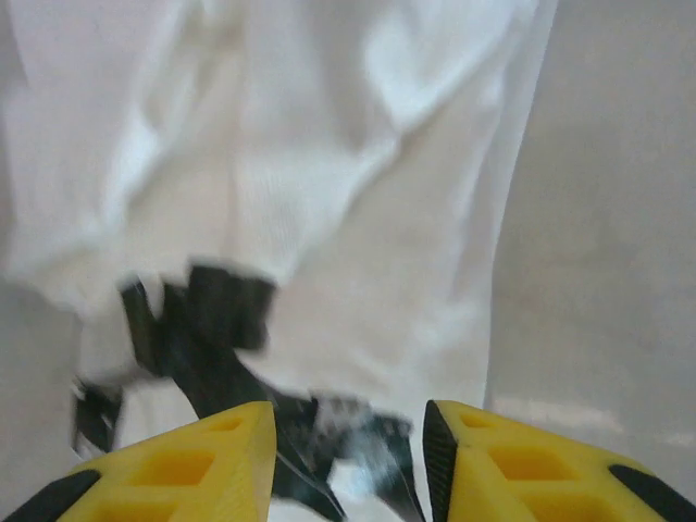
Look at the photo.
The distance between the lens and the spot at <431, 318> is 157mm.
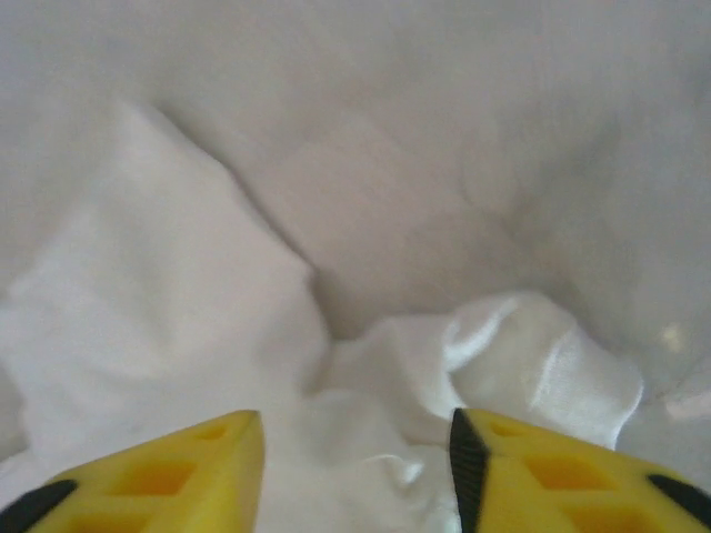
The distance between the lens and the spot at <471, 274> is 130mm.
